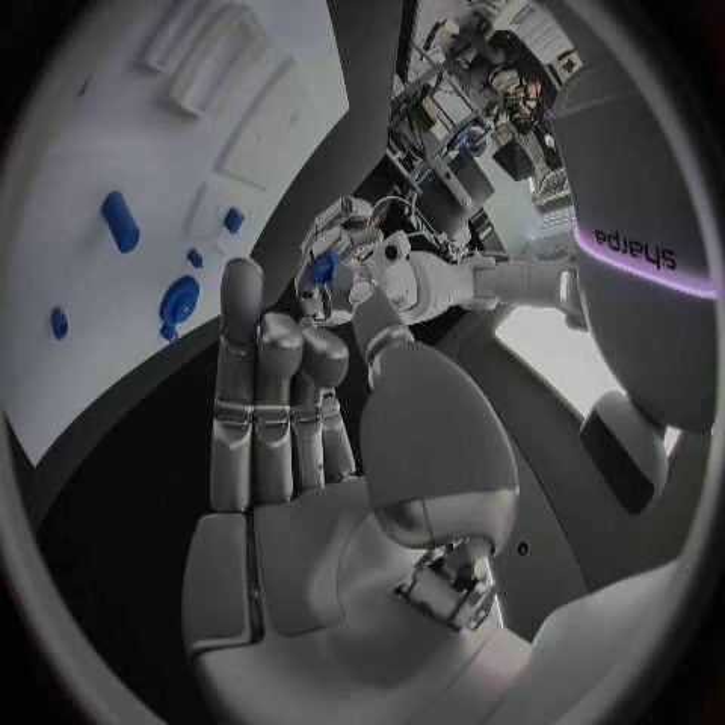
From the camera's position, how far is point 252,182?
0.191 meters

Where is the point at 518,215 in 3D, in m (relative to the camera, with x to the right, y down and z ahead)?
(2.532, -1.837, 2.210)

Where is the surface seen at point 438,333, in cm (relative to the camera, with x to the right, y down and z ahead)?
(123.8, -35.5, 286.0)

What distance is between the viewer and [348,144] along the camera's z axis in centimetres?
30.8

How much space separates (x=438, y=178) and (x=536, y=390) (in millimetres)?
1736

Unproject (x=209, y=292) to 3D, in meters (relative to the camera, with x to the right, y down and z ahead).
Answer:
(-0.240, -0.092, 0.270)

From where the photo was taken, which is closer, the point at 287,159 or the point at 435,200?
the point at 287,159

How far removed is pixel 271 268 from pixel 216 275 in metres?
0.229

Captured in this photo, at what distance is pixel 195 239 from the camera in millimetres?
170

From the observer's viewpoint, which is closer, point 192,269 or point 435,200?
point 192,269

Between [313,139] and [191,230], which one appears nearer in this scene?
[191,230]

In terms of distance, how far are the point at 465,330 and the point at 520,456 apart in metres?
1.663

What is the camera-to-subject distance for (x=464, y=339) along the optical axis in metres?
2.560

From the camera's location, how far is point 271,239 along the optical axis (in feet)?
1.192

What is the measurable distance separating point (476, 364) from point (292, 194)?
2477 millimetres

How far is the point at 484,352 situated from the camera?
219.7 cm

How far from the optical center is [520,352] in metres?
1.794

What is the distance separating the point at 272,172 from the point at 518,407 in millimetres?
2206

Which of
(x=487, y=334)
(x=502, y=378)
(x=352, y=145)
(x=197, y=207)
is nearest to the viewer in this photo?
(x=197, y=207)

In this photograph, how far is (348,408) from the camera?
136.2cm

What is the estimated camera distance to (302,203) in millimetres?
366

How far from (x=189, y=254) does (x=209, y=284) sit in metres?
0.087

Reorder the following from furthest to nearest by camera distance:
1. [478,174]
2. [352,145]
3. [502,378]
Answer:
1. [502,378]
2. [478,174]
3. [352,145]
